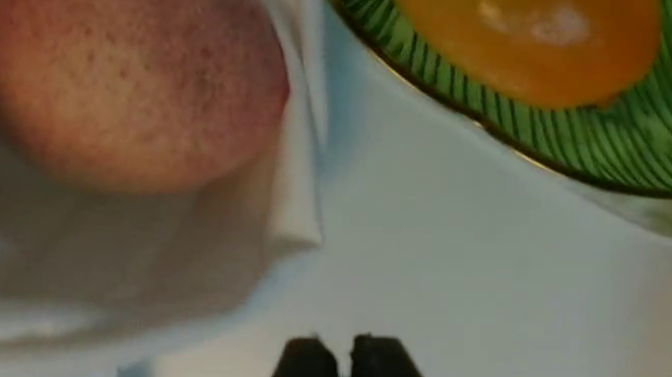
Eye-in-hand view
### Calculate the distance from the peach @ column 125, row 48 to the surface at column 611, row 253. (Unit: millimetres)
About 168mm apart.

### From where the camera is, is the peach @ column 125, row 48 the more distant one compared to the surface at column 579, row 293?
No

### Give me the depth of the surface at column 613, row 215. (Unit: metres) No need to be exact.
Estimated at 0.29m.

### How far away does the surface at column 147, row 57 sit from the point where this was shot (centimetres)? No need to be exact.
The surface at column 147, row 57 sits about 21cm away.

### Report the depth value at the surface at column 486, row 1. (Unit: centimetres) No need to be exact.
Roughly 23cm from the viewpoint.

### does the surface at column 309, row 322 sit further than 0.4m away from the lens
No

